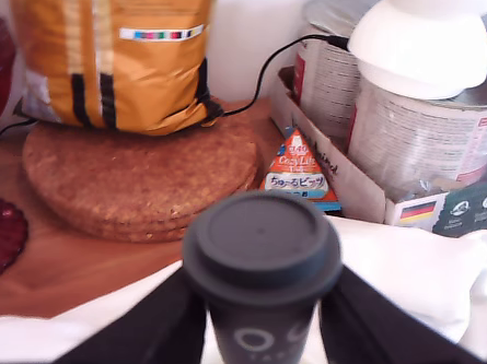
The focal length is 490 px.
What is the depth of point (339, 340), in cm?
10.4
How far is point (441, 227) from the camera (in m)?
0.353
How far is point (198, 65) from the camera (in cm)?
37.8
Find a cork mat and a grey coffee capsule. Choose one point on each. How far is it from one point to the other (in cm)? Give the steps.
Cork mat: pixel (145, 174), depth ≈ 36.1 cm
Grey coffee capsule: pixel (262, 260), depth ≈ 9.2 cm
Gap in the image plane ≈ 7.3 cm
Depth gap = 36.1 − 9.2 = 26.9 cm
Straight-line distance = √(gap in the image plane² + depth gap²) = √(7.3² + 26.9²) = 27.9 cm
